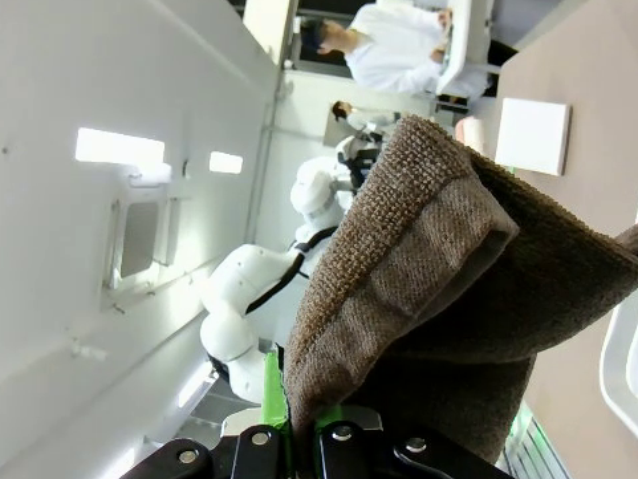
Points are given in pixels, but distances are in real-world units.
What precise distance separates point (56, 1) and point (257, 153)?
3.538 meters

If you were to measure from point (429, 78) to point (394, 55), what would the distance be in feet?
0.662

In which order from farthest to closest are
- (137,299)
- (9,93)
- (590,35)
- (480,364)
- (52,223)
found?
(137,299), (52,223), (9,93), (590,35), (480,364)

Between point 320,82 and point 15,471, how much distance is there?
4.931 metres

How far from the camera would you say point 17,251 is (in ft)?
6.443

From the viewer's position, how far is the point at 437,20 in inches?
85.04

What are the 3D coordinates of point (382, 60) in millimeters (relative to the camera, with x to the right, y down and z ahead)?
(319, -866, 2241)

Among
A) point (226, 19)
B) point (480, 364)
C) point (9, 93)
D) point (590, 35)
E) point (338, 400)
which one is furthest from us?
point (226, 19)

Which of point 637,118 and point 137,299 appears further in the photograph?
point 137,299

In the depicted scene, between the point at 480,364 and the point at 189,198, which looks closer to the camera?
the point at 480,364

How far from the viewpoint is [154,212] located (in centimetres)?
324.5

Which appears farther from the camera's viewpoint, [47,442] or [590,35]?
[47,442]

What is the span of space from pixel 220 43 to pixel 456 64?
8.459 ft

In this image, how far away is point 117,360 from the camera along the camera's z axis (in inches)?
119.47

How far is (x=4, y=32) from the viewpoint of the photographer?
158.6 cm

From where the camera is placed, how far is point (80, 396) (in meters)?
2.626

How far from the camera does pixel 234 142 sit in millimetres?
4524

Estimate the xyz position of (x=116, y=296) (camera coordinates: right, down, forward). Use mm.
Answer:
(-1302, 372, 2927)

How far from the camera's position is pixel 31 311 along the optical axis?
210.5 cm

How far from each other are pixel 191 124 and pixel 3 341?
2218 mm

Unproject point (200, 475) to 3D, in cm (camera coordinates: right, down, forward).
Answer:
(-2.4, 4.9, 9.0)

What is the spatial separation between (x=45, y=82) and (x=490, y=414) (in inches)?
93.07

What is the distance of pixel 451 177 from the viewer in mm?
97
